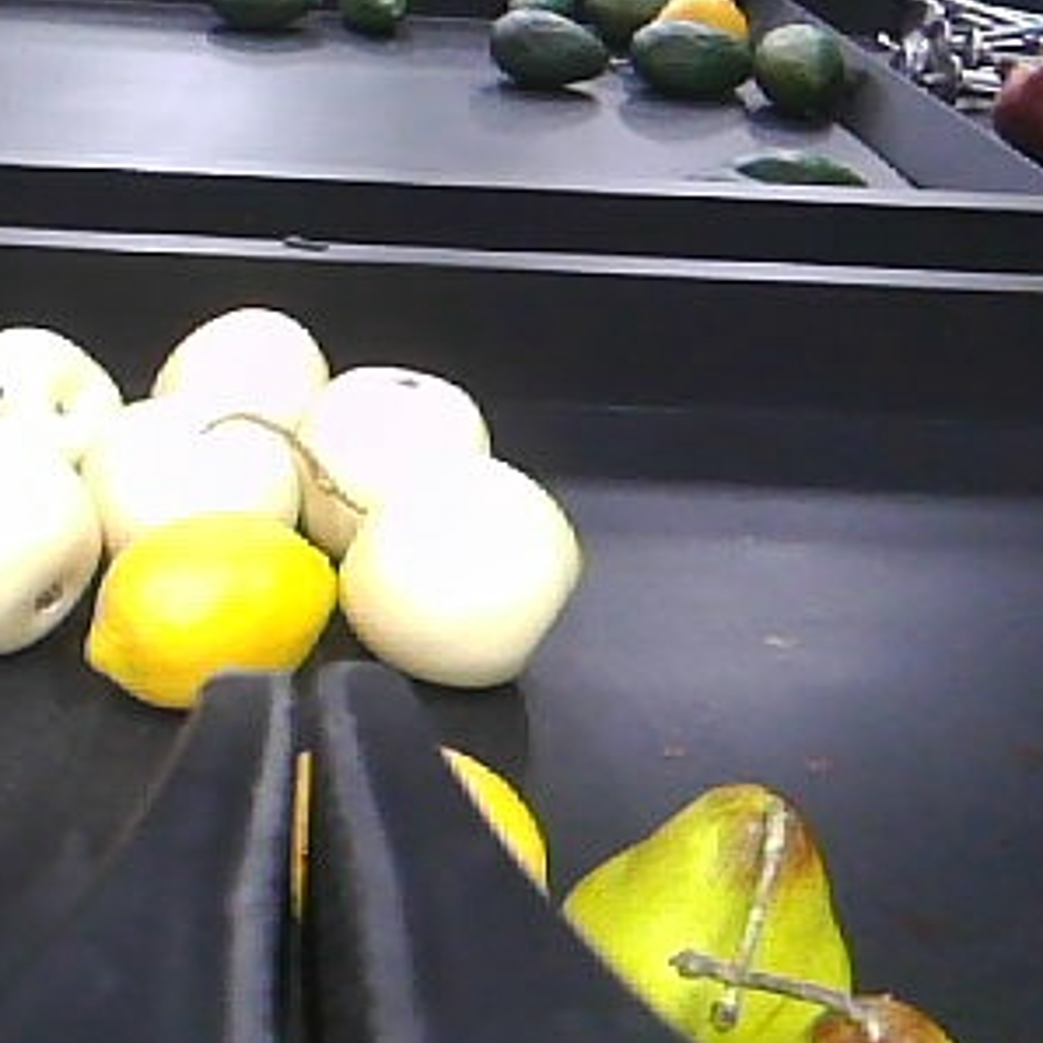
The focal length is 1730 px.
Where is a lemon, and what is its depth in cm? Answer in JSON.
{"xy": [218, 593], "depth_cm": 57.5}
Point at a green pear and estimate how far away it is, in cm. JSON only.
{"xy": [733, 876], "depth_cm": 41.8}
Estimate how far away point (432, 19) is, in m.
1.566
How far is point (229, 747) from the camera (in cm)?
10.2
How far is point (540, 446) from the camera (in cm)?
80.0
